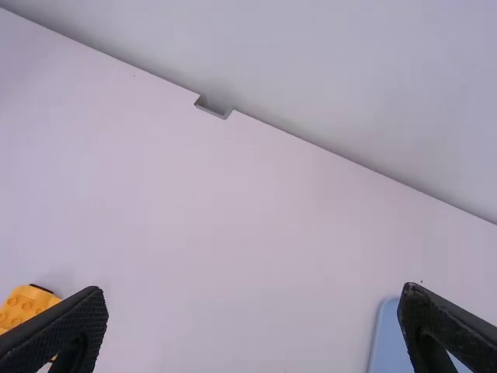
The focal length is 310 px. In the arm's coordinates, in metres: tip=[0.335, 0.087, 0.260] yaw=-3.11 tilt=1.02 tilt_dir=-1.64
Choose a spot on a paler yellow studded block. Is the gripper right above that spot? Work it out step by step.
Paler yellow studded block: at (28, 301)
Going straight down, the gripper lands at: (209, 358)
Offset right in the picture ≈ -0.197 m
Offset up in the picture ≈ 0.050 m
Picture right, in the arm's axes = (cos(yaw), sin(yaw)) = (cos(-3.11), sin(-3.11)) = (-1.000, -0.032)
Picture up, in the arm's axes = (-sin(yaw), cos(yaw)) = (0.032, -1.000)
Move = offset right * picture right + offset up * picture up = -0.197 * (-1.000, -0.032) + 0.050 * (0.032, -1.000) = (0.199, -0.044) m
Target = tip + move = (0.335, 0.087) + (0.199, -0.044) = (0.534, 0.043) m
Distance to move = sqrt(0.199^2 + (-0.044)^2) = 0.204 m
Lined up (within 0.02 m)? 0.204 >= 0.02, so no
